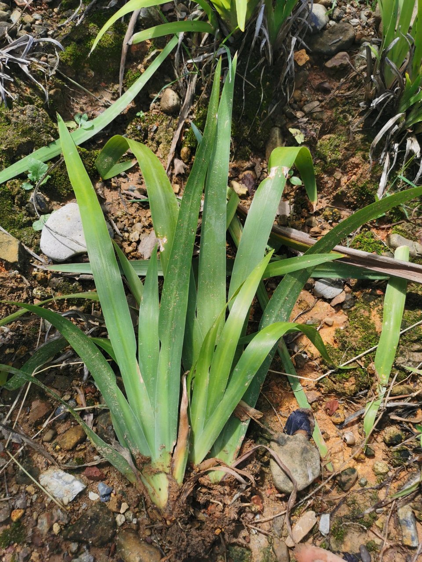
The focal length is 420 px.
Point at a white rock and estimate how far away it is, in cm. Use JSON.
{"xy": [64, 234], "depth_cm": 40.9}
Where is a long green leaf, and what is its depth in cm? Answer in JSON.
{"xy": [181, 281], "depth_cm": 34.7}
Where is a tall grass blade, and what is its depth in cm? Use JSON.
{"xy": [108, 284], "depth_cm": 35.0}
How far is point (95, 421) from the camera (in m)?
0.376
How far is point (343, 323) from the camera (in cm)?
42.5
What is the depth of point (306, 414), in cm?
38.5
